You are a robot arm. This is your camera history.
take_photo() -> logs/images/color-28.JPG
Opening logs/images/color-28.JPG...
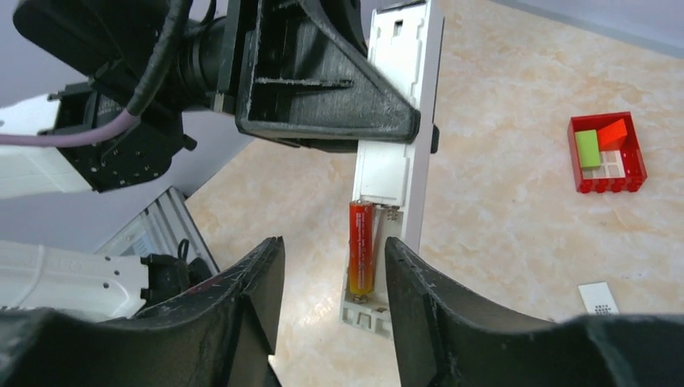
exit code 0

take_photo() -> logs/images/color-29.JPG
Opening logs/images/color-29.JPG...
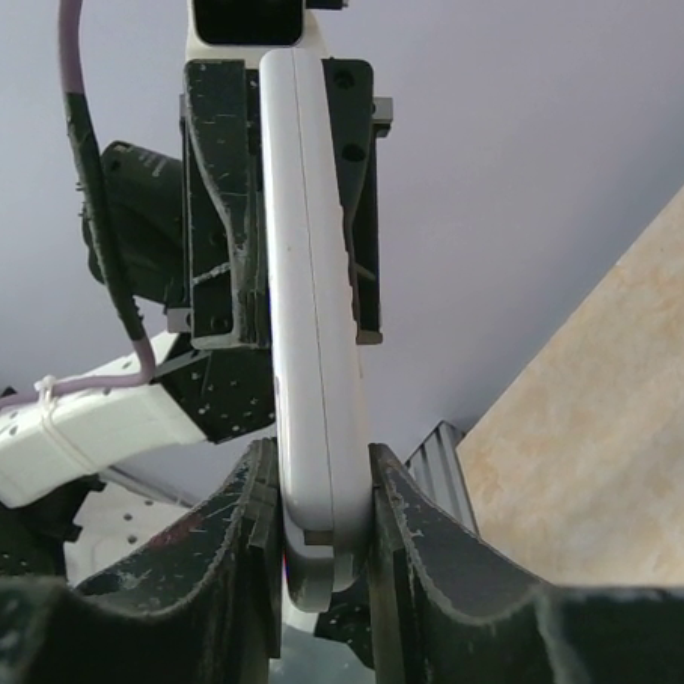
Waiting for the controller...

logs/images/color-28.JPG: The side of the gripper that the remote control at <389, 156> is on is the right.
